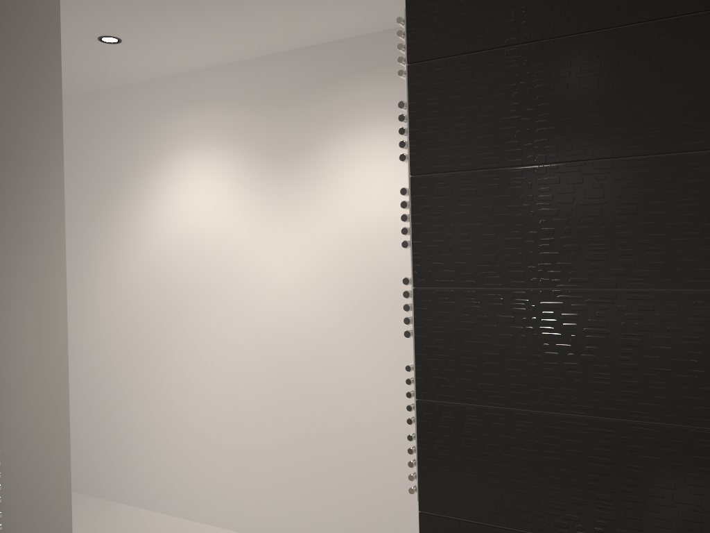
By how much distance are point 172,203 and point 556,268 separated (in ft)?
8.64

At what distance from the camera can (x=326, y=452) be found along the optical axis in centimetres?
305

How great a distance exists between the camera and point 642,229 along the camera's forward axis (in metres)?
1.29

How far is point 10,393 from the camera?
5.97 feet

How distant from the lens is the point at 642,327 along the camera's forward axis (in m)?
1.29

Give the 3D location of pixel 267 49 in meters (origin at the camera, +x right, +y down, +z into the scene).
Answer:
(-0.45, -1.00, 3.12)

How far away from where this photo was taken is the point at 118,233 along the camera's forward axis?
373cm

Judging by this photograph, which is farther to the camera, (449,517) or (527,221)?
(449,517)

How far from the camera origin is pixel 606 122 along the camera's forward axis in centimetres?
132

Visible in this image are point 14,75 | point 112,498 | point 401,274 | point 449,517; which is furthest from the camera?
point 112,498

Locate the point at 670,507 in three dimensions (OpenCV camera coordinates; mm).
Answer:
(653, 540, 1271)

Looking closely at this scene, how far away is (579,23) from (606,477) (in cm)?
99

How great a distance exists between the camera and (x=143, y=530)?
3.37 metres

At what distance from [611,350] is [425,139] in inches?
25.5

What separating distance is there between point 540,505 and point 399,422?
4.93ft

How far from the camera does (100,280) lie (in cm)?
381

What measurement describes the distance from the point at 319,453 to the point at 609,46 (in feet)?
7.86

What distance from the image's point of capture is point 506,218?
56.2 inches

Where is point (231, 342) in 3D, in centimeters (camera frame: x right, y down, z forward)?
(-67, 52, 333)

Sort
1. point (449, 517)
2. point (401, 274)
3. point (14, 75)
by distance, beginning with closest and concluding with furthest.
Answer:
1. point (449, 517)
2. point (14, 75)
3. point (401, 274)

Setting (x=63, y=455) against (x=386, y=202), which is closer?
(x=63, y=455)

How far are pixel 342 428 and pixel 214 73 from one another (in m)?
2.00

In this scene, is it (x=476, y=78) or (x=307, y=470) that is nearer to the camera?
(x=476, y=78)
